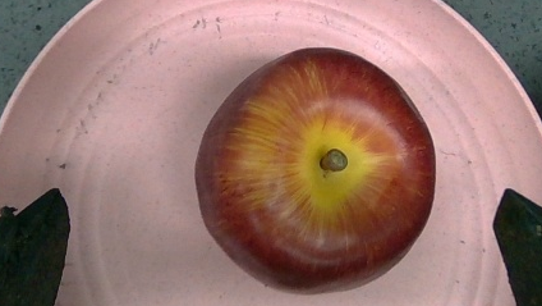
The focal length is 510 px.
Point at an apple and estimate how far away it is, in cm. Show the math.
Position in the image: (315, 165)
Opposite edges: (233, 258), (402, 89)
Apparent span = √((402 - 233)² + (258 - 89)²) = 239 px
Real span ≈ 7.5 cm
Depth = focal length · real span / apparent span = 510 · 7.5 / 239 = 16.0 cm
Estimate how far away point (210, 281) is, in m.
0.204
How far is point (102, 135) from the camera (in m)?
0.214
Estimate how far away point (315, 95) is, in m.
0.154
